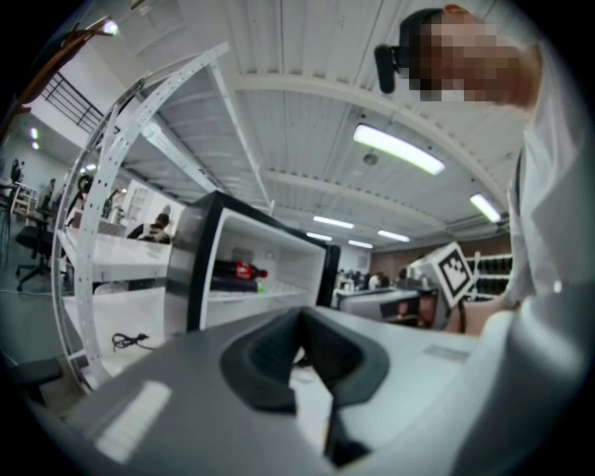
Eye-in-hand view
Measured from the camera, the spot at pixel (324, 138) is 1724 mm away.
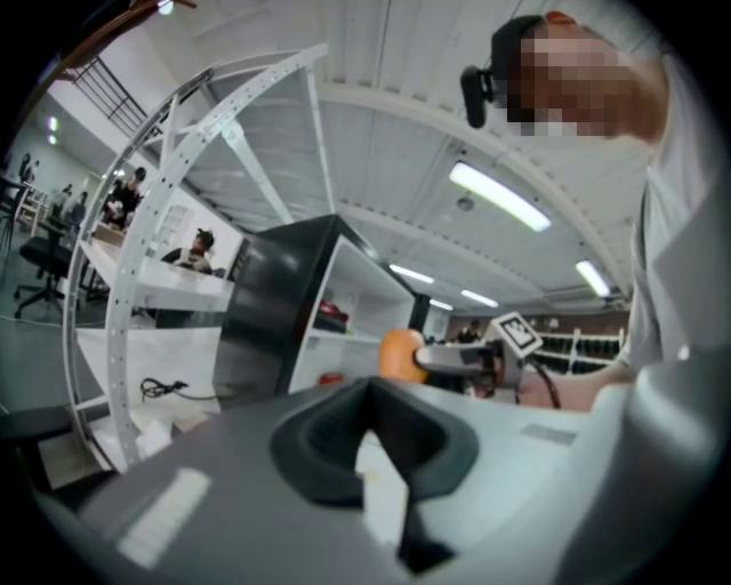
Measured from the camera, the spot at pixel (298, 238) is 262 mm away.
